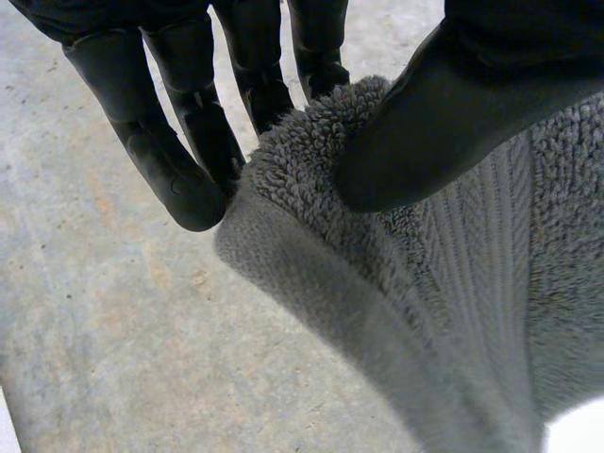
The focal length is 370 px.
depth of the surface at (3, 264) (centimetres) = 59
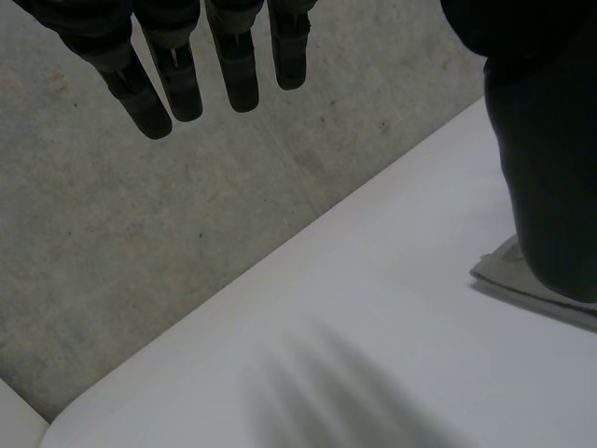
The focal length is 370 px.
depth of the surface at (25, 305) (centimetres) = 55
